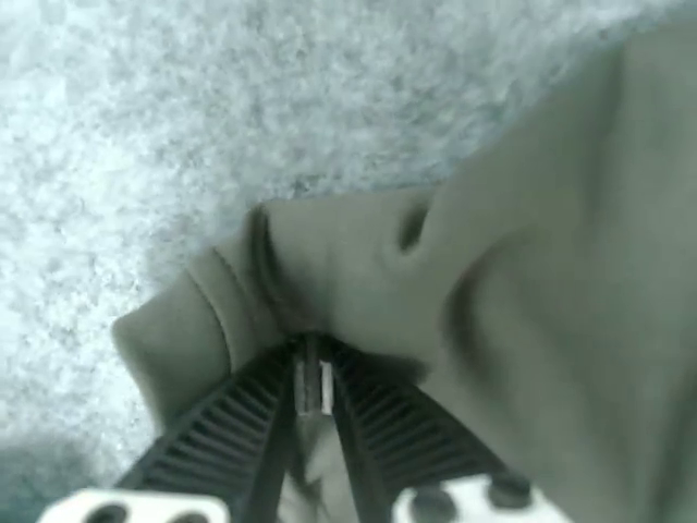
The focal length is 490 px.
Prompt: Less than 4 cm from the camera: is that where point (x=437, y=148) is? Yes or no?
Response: No

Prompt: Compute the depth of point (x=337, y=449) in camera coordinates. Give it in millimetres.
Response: 125 mm

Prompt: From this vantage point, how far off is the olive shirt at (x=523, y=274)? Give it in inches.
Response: 4.2 in

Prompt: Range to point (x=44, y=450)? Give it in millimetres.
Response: 135 mm

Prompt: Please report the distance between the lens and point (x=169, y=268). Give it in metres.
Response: 0.118 m

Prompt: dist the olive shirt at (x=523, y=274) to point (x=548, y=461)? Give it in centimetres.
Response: 5.1 cm

